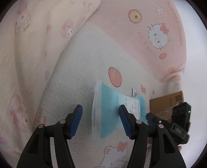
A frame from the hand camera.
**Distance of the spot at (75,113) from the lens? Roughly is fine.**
3 inches, roughly.

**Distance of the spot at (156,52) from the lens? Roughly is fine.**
15 inches, roughly.

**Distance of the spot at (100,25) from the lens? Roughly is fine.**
9 inches, roughly.

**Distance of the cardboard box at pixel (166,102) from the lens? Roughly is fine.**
11 inches, roughly.

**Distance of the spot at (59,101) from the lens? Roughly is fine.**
4 inches, roughly.

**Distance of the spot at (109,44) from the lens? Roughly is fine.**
9 inches, roughly.

